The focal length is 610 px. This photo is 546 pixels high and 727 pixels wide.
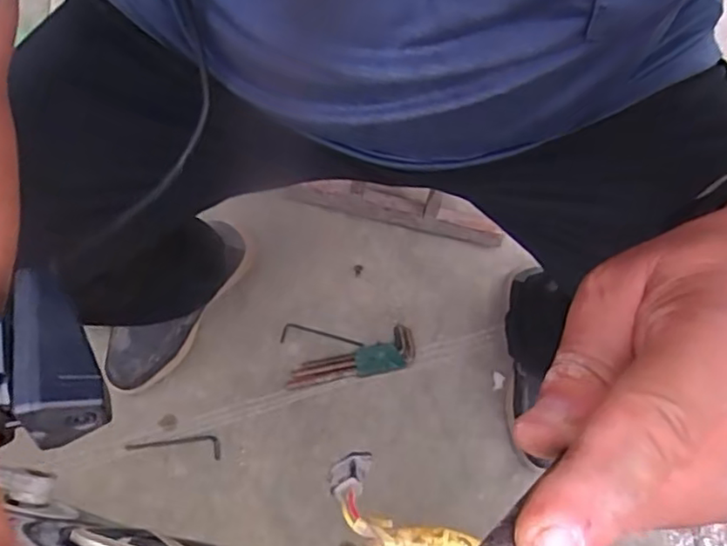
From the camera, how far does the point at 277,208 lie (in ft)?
2.848

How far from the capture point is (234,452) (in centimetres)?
83.2

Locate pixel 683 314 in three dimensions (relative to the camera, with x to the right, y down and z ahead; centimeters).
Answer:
(8.5, 1.1, 16.1)

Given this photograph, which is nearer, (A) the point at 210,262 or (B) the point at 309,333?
(A) the point at 210,262

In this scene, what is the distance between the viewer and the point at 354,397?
839 millimetres

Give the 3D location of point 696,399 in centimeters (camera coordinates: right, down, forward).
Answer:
(7.9, 3.0, 14.5)

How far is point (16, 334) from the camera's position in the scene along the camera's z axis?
0.756ft

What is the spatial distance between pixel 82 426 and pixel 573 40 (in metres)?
0.274

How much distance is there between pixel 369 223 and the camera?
2.836 feet

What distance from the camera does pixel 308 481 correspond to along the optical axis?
0.821 meters

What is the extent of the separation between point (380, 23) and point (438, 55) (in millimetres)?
33

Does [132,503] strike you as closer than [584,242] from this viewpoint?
No

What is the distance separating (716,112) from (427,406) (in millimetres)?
534

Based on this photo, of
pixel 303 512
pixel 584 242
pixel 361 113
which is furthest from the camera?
pixel 303 512

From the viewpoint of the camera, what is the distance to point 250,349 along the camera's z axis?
83.4 centimetres

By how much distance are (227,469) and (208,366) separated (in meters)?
0.142

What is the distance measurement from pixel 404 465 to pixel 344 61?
62.3cm

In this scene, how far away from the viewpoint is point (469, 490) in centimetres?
79.9

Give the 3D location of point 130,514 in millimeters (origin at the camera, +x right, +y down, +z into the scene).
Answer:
(-306, 316, 800)

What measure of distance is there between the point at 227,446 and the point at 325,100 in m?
0.611

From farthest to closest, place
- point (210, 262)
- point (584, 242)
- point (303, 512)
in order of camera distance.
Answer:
point (303, 512)
point (210, 262)
point (584, 242)

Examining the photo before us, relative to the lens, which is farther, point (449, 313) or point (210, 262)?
point (449, 313)

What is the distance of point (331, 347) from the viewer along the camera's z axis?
0.840m
